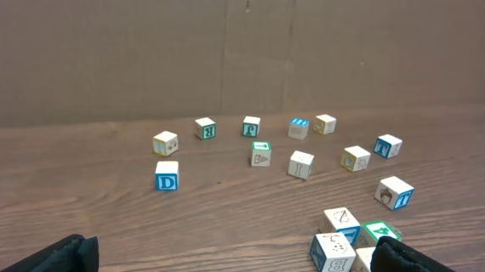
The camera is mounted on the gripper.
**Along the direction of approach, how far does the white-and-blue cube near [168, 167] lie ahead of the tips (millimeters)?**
Around 269 mm forward.

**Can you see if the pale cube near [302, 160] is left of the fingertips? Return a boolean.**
False

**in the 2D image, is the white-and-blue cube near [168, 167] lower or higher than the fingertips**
In the 2D image, the white-and-blue cube near [168, 167] appears higher than the fingertips.

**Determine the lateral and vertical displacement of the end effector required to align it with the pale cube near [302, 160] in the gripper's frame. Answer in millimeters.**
Go 117 mm right and 120 mm down.

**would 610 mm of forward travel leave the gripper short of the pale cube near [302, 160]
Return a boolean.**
False

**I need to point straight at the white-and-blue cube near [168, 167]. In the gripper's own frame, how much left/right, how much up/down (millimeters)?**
Go 79 mm left and 114 mm down.

